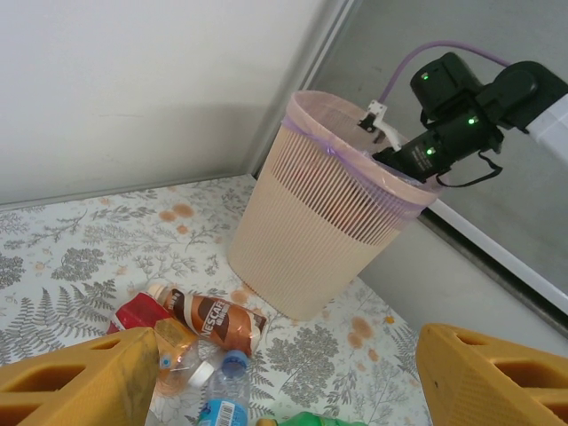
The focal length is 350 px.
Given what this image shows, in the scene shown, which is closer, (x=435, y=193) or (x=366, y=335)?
(x=435, y=193)

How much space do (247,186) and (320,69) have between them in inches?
12.59

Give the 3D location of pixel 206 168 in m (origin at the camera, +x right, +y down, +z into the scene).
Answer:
(-0.180, -0.110, 0.854)

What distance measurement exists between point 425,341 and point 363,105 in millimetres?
786

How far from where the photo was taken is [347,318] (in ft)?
2.118

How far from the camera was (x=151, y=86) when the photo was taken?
0.597 m

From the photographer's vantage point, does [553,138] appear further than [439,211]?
No

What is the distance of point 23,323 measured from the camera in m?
0.389

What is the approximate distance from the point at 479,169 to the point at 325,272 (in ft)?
1.358

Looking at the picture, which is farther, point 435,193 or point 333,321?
point 333,321

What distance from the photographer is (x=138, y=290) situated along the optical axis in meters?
0.490

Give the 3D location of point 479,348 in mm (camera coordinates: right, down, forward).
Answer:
(43, 29, 74)

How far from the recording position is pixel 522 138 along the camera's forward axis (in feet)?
2.092

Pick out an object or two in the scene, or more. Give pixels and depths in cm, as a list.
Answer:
- pink bag liner (410, 207): 43.3 cm
- brown-labelled bottle (217, 318): 44.8 cm

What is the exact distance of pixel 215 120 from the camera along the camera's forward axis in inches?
30.18

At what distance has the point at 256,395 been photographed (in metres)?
0.451

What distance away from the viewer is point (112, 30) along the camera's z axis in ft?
1.605

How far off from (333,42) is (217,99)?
286 millimetres
